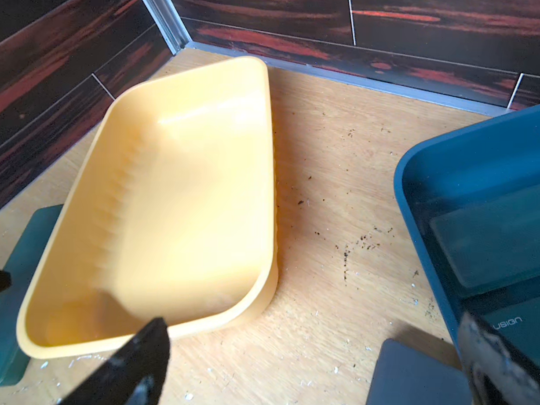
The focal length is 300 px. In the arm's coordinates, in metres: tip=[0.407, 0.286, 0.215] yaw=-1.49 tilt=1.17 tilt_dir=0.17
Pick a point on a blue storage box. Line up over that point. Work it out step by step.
Blue storage box: pixel (518, 138)
Where the gripper would land: (360, 392)
Offset right in the image: about 0.179 m
Offset up in the image: about 0.187 m
Image right, in the arm's axes = (cos(yaw), sin(yaw)) = (cos(-1.49), sin(-1.49)) = (0.081, -0.997)
Image up, in the arm's axes = (-sin(yaw), cos(yaw)) = (0.997, 0.081)
Move = offset right * image right + offset up * image up = 0.179 * (0.081, -0.997) + 0.187 * (0.997, 0.081) = (0.201, -0.163) m
Goal = tip + move = (0.407, 0.286) + (0.201, -0.163) = (0.608, 0.123) m
Distance to move = sqrt(0.201^2 + (-0.163)^2) = 0.259 m
Lined up already (within 0.02 m)? 0.259 >= 0.02, so no
